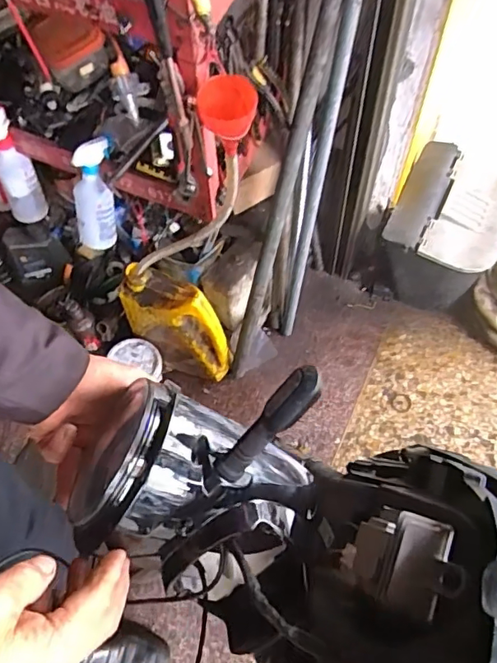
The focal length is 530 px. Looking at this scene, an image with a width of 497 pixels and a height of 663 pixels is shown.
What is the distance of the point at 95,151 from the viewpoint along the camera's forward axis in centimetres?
101.9

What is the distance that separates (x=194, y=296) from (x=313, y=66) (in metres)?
0.446

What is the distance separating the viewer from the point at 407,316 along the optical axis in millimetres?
1369

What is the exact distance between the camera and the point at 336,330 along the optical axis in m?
1.356

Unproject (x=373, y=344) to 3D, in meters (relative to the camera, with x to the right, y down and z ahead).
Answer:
(0.317, 0.034, 1.329)

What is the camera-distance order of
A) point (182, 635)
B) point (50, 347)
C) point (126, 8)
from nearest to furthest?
point (50, 347), point (126, 8), point (182, 635)

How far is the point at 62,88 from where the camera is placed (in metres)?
1.059

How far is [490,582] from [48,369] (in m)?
0.345

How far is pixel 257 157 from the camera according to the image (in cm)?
119.3

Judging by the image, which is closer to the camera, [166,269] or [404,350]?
[166,269]

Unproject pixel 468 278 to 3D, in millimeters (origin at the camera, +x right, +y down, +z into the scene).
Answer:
(537, -128, 1279)

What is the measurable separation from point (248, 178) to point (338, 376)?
514mm

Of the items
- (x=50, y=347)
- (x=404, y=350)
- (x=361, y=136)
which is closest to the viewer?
(x=50, y=347)

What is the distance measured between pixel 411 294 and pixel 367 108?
484 mm

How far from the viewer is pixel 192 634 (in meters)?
1.009

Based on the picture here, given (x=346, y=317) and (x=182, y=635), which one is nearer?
(x=182, y=635)

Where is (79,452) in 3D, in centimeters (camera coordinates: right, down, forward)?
(-15.2, 11.0, 47.6)

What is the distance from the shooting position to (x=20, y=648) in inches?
10.89

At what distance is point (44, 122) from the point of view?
1.065 metres

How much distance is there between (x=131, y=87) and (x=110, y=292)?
508mm

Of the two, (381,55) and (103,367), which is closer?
(103,367)

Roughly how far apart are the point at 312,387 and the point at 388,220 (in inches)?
41.16

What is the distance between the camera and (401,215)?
127.7cm
